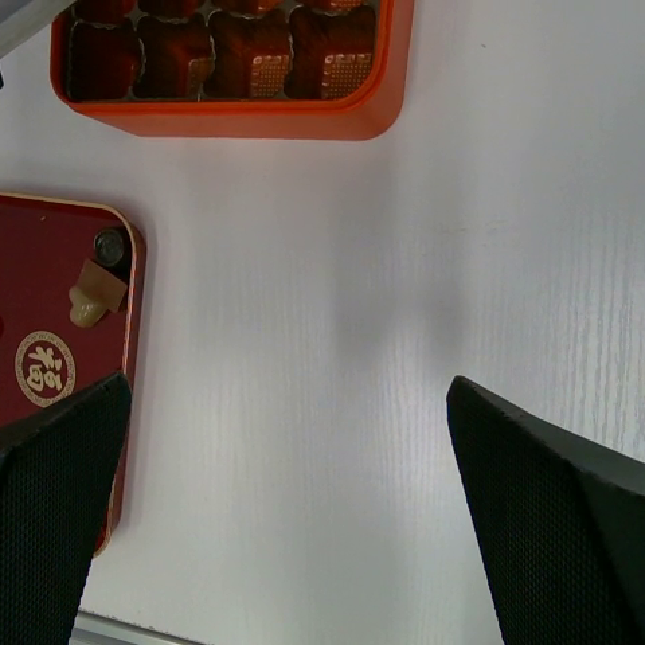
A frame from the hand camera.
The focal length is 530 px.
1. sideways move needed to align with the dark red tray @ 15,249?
7.9 inches to the left
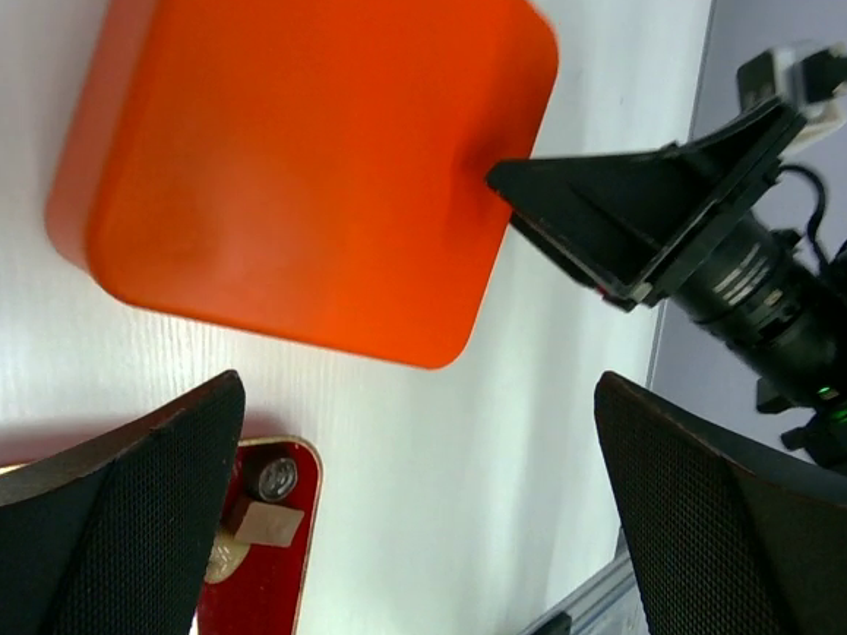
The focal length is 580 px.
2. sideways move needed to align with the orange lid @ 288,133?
1.8 inches to the left
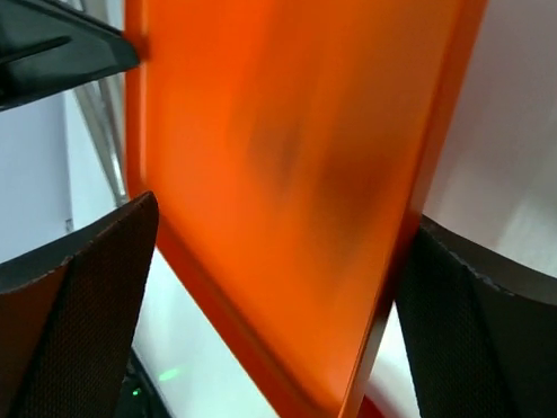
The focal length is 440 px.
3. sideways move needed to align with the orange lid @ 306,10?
0.5 inches to the right
